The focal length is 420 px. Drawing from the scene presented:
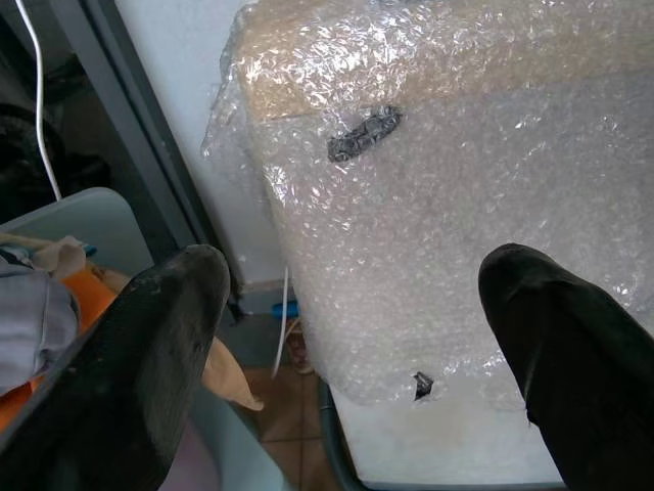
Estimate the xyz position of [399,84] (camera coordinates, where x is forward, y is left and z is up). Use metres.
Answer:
(0.275, -0.046, 0.105)

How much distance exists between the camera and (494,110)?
275 millimetres

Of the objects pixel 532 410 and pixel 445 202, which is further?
pixel 445 202

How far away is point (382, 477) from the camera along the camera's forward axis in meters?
0.783

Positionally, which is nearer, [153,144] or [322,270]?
[322,270]

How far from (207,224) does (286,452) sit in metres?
0.564

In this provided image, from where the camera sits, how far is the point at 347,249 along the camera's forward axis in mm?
345

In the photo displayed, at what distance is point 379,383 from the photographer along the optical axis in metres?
0.416

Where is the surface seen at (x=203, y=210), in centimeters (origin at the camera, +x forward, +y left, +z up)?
(101.6, 30.5, 8.0)

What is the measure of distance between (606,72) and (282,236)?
0.840ft

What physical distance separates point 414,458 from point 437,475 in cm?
9.4

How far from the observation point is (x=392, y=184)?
0.310 metres

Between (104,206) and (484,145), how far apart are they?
51.9cm

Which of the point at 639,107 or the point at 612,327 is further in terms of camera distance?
the point at 639,107

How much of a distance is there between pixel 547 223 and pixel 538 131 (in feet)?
0.240

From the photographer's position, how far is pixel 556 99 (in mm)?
267

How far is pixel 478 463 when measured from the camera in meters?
0.694

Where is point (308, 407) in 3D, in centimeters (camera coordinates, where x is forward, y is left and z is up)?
(99.2, 5.0, -39.2)

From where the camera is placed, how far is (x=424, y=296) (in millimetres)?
357

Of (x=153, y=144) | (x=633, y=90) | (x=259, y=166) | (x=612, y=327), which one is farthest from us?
(x=153, y=144)

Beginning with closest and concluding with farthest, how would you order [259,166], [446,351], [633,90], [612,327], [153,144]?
[612,327], [633,90], [259,166], [446,351], [153,144]

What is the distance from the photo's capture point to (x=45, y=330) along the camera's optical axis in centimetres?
28.7

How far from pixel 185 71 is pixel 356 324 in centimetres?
68.9
